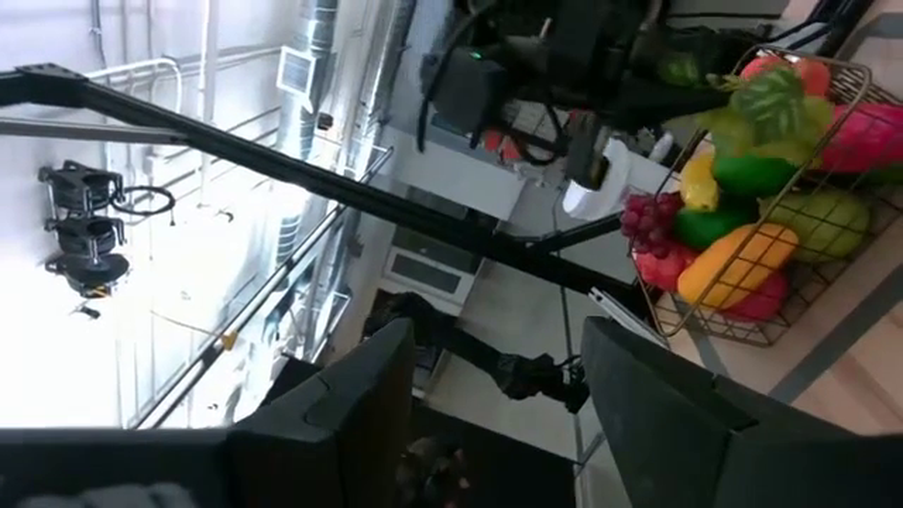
Seen through the front of a slide of this image, which side holds the heaped basket at [861, 127], left or right? Answer in JSON.
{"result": "right"}

If the gripper's shell got scuffed by the produce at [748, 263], which side, right or left in the camera's view, would the scuff most likely be on? Answer in JSON.
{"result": "right"}

Nudging the produce so it sits nearer the image's vertical centre line means moving it which way, left or right? Answer in JSON.
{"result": "left"}

Would the heaped basket at [861, 127] be on the left or right hand side of a person facing the camera head-on? Answer in JSON.
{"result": "left"}

